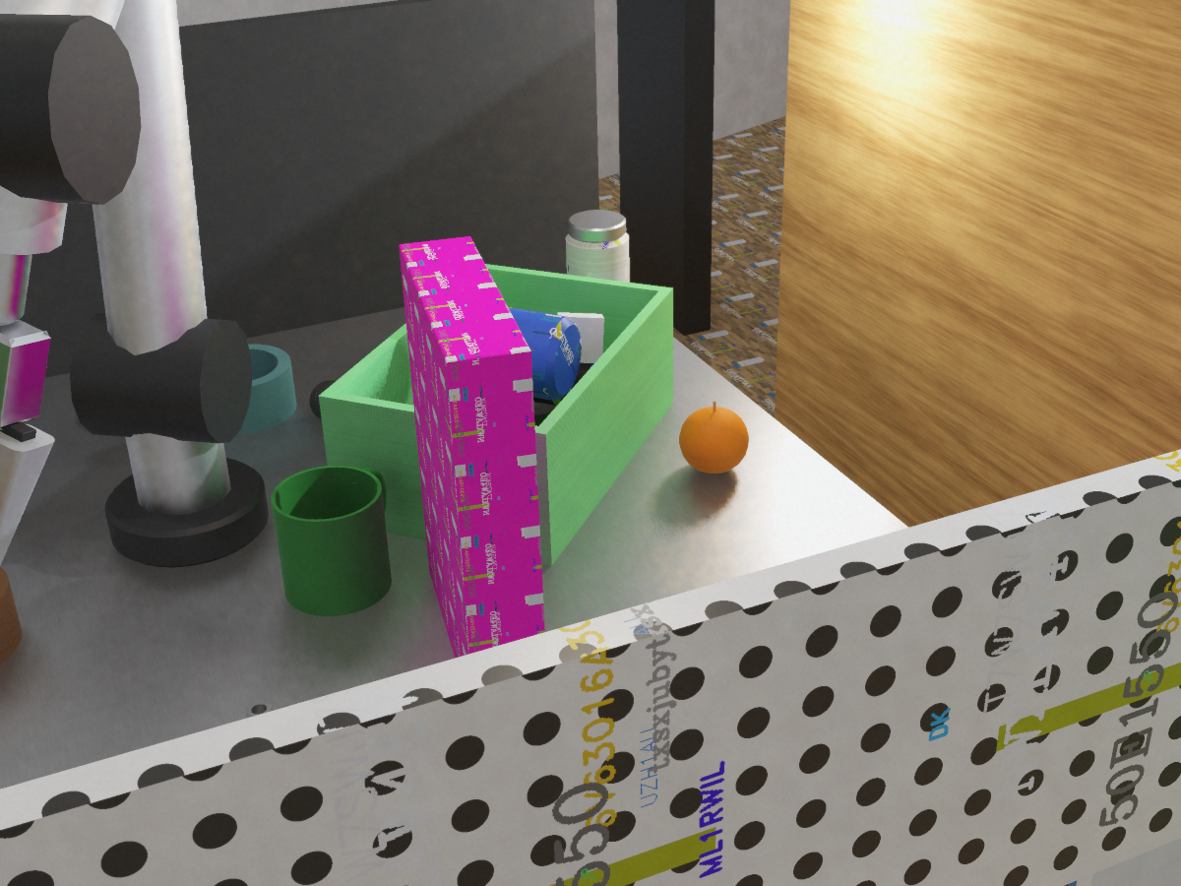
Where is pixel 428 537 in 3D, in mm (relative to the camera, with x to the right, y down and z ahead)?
(-125, 73, 1148)

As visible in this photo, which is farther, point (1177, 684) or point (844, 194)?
point (844, 194)

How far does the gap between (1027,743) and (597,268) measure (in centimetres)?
90.6

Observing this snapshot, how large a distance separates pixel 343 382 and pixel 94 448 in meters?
0.311

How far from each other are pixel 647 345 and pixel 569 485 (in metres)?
0.191

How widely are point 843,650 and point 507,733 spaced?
145mm

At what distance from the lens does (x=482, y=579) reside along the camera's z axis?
959mm

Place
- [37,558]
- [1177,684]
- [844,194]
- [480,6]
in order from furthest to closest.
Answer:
[844,194], [480,6], [37,558], [1177,684]

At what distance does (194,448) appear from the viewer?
1184 millimetres

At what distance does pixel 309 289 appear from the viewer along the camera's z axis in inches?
62.84

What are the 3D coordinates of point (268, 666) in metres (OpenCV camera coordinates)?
(-0.235, 0.163, 1.082)

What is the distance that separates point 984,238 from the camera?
1482 millimetres

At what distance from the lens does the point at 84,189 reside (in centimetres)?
79.2

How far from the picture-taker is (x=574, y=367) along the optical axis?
1292mm

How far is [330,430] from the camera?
121.0cm

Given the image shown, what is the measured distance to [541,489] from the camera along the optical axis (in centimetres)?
115.7

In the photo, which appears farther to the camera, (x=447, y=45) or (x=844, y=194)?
(x=844, y=194)
